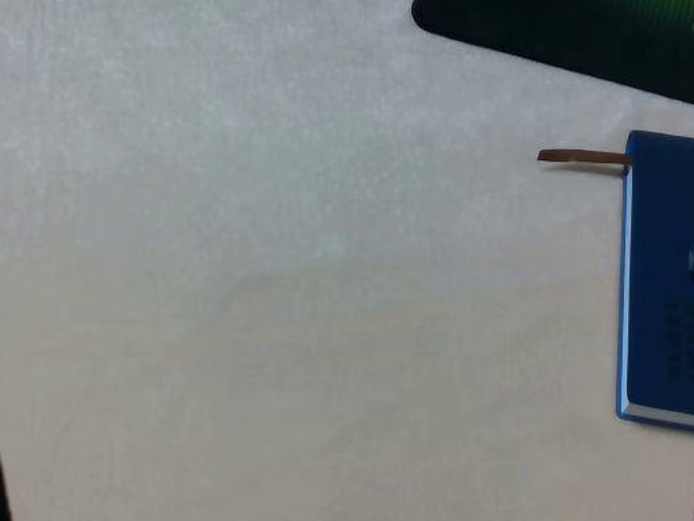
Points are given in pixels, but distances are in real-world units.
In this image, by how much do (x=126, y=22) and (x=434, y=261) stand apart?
0.234 metres

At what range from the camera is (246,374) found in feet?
1.220

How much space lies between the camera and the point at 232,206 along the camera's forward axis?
41.9 cm

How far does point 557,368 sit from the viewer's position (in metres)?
0.375

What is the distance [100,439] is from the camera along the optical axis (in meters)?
0.355

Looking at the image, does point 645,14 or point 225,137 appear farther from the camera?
point 645,14

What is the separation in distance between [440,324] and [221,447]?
114 millimetres

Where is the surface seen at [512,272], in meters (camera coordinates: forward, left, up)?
(0.401, -0.078, -0.006)

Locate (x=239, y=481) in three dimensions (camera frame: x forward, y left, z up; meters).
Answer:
(0.347, 0.045, -0.093)

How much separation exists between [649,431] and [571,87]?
19.5cm

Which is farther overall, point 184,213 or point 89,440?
point 184,213

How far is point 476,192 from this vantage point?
42.5 centimetres

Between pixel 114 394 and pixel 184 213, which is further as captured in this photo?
pixel 184 213

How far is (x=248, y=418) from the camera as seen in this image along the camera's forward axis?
0.361 m

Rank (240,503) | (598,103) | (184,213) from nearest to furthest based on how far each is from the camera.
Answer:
(240,503)
(184,213)
(598,103)

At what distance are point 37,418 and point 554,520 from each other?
0.729 feet

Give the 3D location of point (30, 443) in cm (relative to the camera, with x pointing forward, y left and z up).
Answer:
(35.4, 13.6, -7.9)

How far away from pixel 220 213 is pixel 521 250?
0.490 ft

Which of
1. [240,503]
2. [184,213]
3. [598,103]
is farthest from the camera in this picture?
[598,103]

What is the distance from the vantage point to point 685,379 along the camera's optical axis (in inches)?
14.14

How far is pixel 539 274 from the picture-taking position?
40.0 centimetres

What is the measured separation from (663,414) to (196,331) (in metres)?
0.205

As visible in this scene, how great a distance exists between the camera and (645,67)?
468mm
